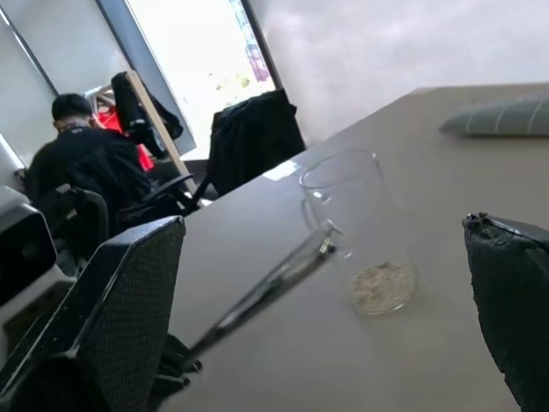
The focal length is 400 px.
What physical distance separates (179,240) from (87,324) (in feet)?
0.132

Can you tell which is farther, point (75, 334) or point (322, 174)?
point (322, 174)

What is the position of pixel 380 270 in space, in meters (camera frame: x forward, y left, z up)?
(0.341, -0.092, -0.056)

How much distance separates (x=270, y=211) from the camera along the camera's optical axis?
0.611m

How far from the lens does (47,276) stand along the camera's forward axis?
203mm

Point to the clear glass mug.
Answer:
(355, 230)

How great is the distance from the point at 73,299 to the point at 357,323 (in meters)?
0.300

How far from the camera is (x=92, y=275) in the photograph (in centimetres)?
6.9

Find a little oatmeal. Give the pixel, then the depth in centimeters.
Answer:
(381,287), 34.6 centimeters

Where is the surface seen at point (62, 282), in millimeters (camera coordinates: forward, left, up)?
(211, 112, -41)

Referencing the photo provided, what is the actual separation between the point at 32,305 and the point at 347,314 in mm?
241

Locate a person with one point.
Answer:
(80,149)

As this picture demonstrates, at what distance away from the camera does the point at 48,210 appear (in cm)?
20.9

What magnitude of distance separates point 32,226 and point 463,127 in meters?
0.528

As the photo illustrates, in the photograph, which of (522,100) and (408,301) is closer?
(408,301)

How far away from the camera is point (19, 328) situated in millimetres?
199

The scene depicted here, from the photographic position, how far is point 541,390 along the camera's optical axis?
6.8 centimetres

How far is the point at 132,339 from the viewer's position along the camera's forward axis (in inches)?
2.79

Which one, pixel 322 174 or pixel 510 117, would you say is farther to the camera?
pixel 510 117

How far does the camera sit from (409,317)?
316mm
